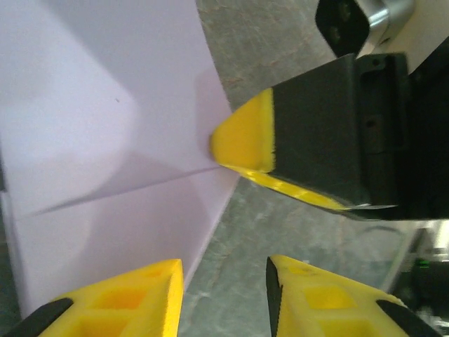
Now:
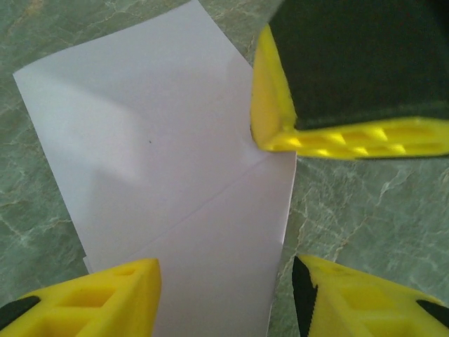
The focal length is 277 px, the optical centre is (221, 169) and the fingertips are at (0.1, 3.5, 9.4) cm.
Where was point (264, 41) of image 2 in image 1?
[264, 99]
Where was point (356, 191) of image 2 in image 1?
[242, 214]
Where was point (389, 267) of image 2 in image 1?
[249, 276]
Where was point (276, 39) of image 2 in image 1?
[275, 105]
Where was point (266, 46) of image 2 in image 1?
[264, 104]
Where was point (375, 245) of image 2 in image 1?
[245, 258]
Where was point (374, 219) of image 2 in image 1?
[248, 239]
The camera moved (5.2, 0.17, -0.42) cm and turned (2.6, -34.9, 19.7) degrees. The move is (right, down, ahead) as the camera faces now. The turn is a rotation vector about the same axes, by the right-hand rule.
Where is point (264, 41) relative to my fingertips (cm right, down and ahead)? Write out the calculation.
Same point in image 1: (264, 99)
Lens distortion: small
With the camera's turn undone = (264, 99) rotated by (-2.6, 34.9, -19.7) degrees = (440, 44)
Disparity in x = 440 - 264 = 176 px
Pixels from centre = 440 - 221 = 219 px
Depth = (focal length * move right - pixels from centre * move ahead) / disparity = (277 * 5.2 - 219 * (-0.42)) / 176 = (1440.4 - (-91.98)) / 176 = 1532.38 / 176 = 8.7 cm
Right of the camera = (x - centre x) * depth / focal length = (264 - 221) * 8.7 / 277 = 1.4 cm
Down from the camera = (y - centre y) * depth / focal length = (41 - 169) * 8.7 / 277 = -4.0 cm
From the fingertips = (right, down, depth) - fingertips = (1.4, -4.0, 8.7) - (0.1, 3.5, 9.4) = (1.3, -7.5, -0.7) cm
Is that point where the fingertips would close? no
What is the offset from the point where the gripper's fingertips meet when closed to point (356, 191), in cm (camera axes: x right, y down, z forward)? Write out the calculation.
Same point in image 1: (242, 214)
Lens distortion: small
With the camera's turn undone = (242, 214) rotated by (-2.6, 34.9, -19.7) degrees = (468, 194)
Disparity in x = 468 - 356 = 112 px
Pixels from centre = 468 - 221 = 247 px
Depth = (focal length * move right - pixels from centre * move ahead) / disparity = (277 * 5.2 - 247 * (-0.42)) / 112 = (1440.4 - (-103.74)) / 112 = 1544.14 / 112 = 13.8 cm
Right of the camera = (x - centre x) * depth / focal length = (356 - 221) * 13.8 / 277 = 6.7 cm
Down from the camera = (y - centre y) * depth / focal length = (191 - 169) * 13.8 / 277 = 1.1 cm
From the fingertips = (right, down, depth) - fingertips = (6.7, 1.1, 13.8) - (0.1, 3.5, 9.4) = (6.6, -2.4, 4.4) cm
Is that point where the fingertips would close? no
